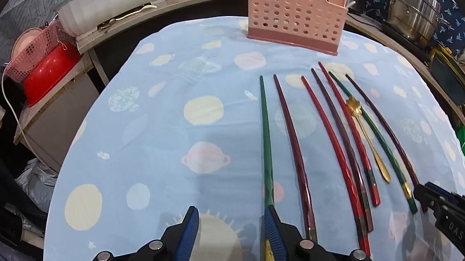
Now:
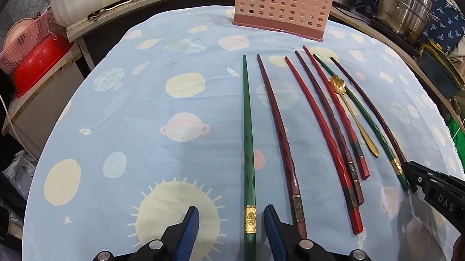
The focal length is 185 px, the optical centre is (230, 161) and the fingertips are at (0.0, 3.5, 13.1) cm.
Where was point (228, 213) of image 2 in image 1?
[249, 244]
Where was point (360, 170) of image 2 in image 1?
[371, 197]
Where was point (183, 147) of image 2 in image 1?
[205, 180]
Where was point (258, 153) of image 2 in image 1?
[278, 185]
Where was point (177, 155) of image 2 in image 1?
[200, 187]
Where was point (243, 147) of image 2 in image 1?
[264, 180]
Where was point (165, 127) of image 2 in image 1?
[186, 157]
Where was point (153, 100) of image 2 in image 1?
[172, 128]
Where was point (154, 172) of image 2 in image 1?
[178, 204]
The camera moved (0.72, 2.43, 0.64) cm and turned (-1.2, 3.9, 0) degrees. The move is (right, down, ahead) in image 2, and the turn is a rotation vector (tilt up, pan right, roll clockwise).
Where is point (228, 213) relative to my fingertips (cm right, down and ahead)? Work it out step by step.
In image 1: (249, 244)
Lens distortion: too large to triangulate
Depth by eye ≈ 12.5 cm
Right of the camera = (x - centre x) × depth / focal length = (228 - 230) × 12.5 / 185 = -0.1 cm
Down from the camera = (y - centre y) × depth / focal length = (213 - 161) × 12.5 / 185 = 3.5 cm
Offset = (right, down, depth) - fingertips = (-0.1, 3.5, 12.5) - (0.0, 3.5, 13.1) = (-0.1, 0.0, -0.6) cm
Between the fingers? yes
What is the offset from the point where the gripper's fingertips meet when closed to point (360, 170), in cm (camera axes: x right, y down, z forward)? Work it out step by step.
In image 1: (371, 197)
Lens distortion: too large to triangulate
Depth by eye ≈ 14.3 cm
Right of the camera ≈ 12.2 cm
Down from the camera ≈ 0.8 cm
Offset = (right, down, depth) - fingertips = (12.2, 0.8, 14.3) - (0.0, 3.5, 13.1) = (12.2, -2.7, 1.2) cm
Between the fingers? no
